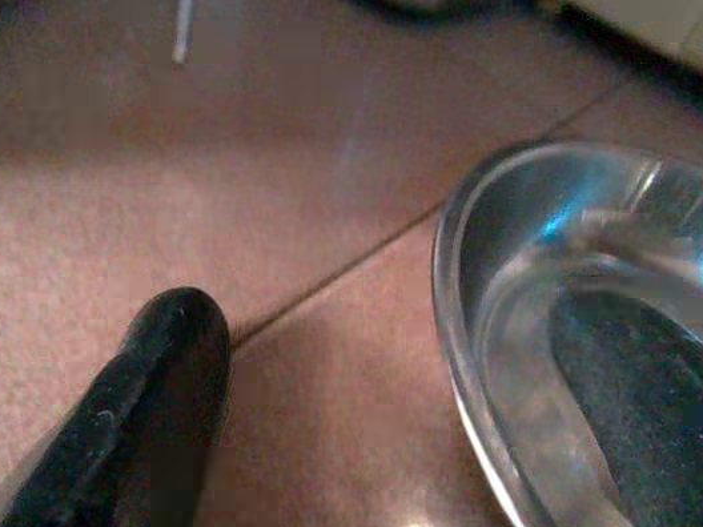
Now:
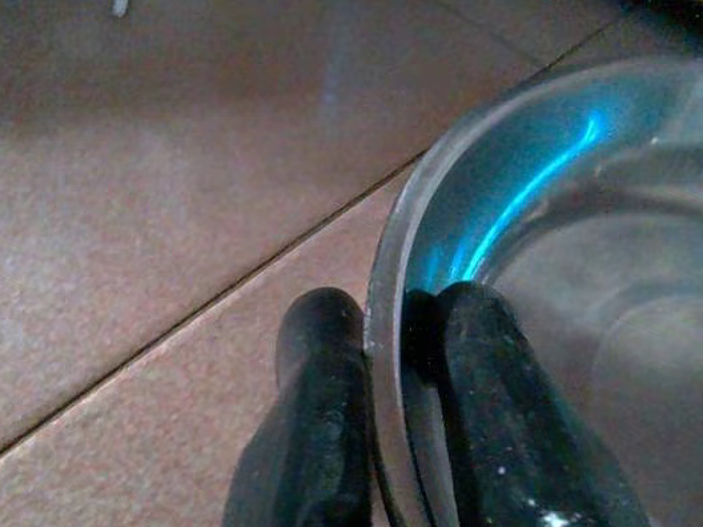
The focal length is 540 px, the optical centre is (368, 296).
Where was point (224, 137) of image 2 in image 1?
[261, 176]
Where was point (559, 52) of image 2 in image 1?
[574, 110]
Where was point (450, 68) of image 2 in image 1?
[473, 121]
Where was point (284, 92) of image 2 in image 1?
[317, 136]
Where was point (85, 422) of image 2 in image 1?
hidden
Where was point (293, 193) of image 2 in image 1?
[328, 232]
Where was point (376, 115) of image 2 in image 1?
[405, 161]
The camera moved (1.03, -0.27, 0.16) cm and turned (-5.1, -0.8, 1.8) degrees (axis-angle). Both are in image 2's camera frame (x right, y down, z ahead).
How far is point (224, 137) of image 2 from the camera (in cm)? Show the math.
Same point in image 1: (261, 176)
Lens distortion: small
Without the rotation = (261, 176) rotated by (5.1, 0.8, -1.8) degrees = (262, 128)
Disparity in x = 262 − 224 = 38 px
Pixels from centre = 262 − 368 = -106 px
Depth = (focal length × move right − pixels from centre × move ahead) / disparity = (540 × 1.03 − (-106) × 0.16) / 38 = (556.2 − (-16.96)) / 38 = 573.16 / 38 = 15.1 cm
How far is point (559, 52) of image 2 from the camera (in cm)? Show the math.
Same point in image 1: (574, 110)
Lens distortion: small
Without the rotation = (574, 110) rotated by (5.1, 0.8, -1.8) degrees = (583, 46)
Disparity in x = 583 − 559 = 24 px
Pixels from centre = 583 − 368 = 215 px
Depth = (focal length × move right − pixels from centre × move ahead) / disparity = (540 × 1.03 − 215 × 0.16) / 24 = (556.2 − 34.4) / 24 = 521.8 / 24 = 21.7 cm
